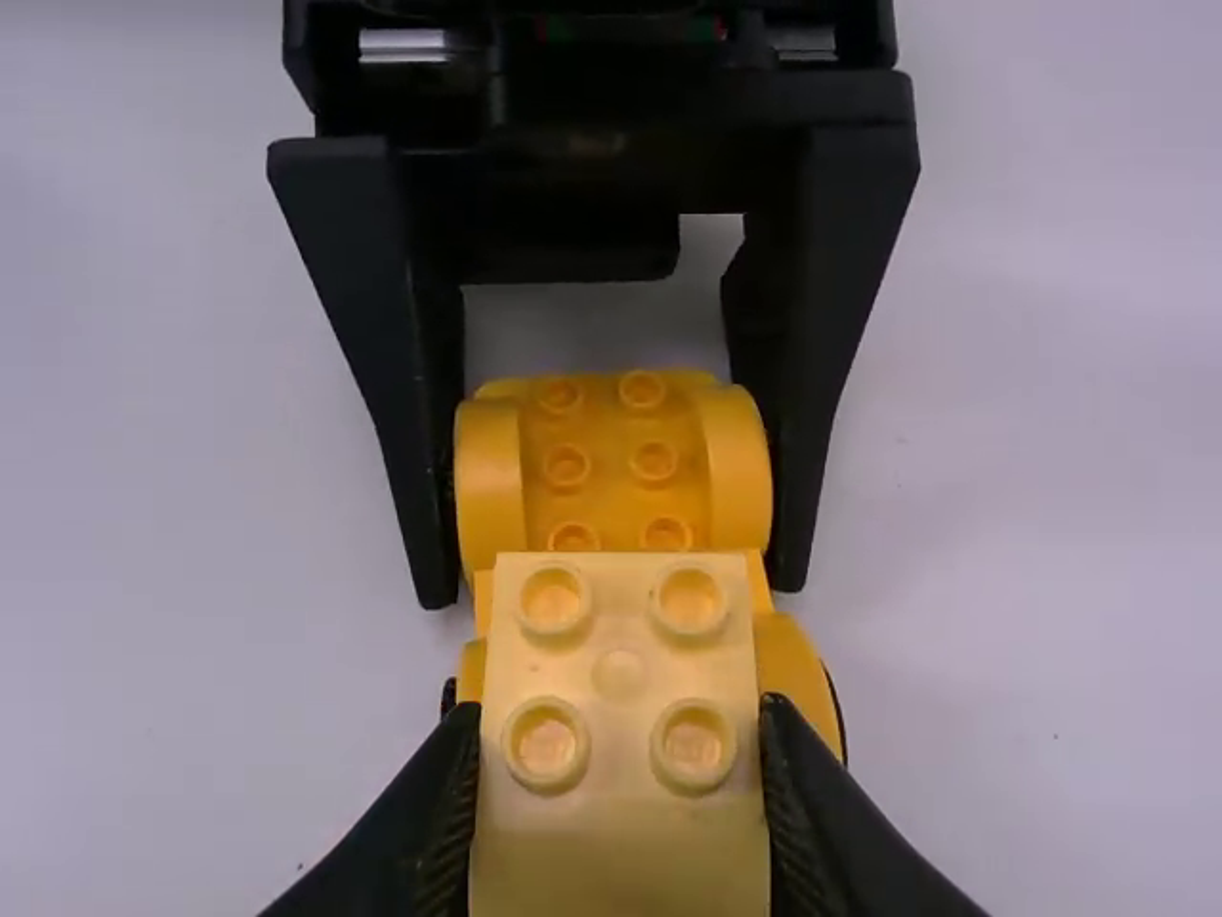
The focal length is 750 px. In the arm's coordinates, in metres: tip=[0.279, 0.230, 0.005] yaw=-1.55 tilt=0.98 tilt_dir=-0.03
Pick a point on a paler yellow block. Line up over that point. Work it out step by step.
Paler yellow block: pixel (621, 803)
Spot straight below the gripper: (618, 741)
Gap right in the picture ≈ -0.001 m
Gap up in the picture ≈ -0.009 m
Picture right, in the arm's axes = (cos(yaw), sin(yaw)) = (cos(-1.55), sin(-1.55)) = (0.021, -1.000)
Picture up, in the arm's axes = (-sin(yaw), cos(yaw)) = (1.000, 0.021)
Move = gap right × picture right + gap up × picture up = -0.001 × (0.021, -1.000) + (-0.009) × (1.000, 0.021) = (-0.009, 0.001) m
Target = tip + move = (0.279, 0.230) + (-0.009, 0.001) = (0.270, 0.231) m
Length of the move = √((-0.009)² + 0.001²) = 0.009 m
Already lined up (within 0.02 m)? 0.009 < 0.02, so yes
